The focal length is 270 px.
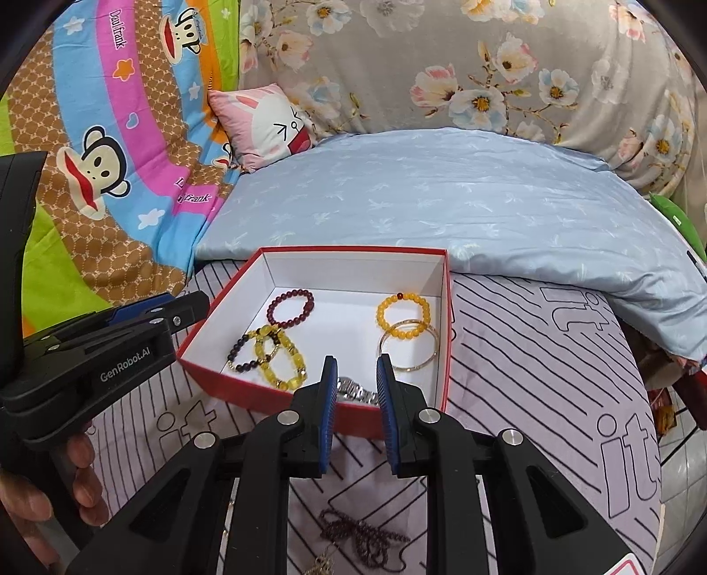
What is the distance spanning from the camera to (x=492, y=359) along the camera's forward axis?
23.9cm

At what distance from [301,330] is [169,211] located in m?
0.436

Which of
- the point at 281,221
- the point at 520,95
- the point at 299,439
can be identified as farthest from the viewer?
the point at 520,95

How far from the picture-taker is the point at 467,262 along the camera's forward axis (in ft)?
1.063

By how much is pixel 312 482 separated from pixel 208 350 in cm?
16.6

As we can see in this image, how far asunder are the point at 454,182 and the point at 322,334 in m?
0.429

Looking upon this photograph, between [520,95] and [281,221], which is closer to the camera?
[281,221]

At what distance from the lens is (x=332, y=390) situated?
0.095 m

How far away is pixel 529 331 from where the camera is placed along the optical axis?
0.255 metres

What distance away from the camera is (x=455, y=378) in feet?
0.761

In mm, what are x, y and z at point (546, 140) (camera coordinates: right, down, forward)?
(745, -610, 739)

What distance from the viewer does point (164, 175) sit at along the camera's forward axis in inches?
19.83

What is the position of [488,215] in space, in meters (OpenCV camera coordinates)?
(0.217, -0.134, 0.393)

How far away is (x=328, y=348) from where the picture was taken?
11.14 inches

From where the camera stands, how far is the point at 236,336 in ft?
0.977

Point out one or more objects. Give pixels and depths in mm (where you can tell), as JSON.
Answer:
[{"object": "chains", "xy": [363, 537]}, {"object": "silver watch", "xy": [355, 391], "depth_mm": 237}]

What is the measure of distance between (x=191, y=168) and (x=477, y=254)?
27.18 inches

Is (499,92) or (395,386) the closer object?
(395,386)
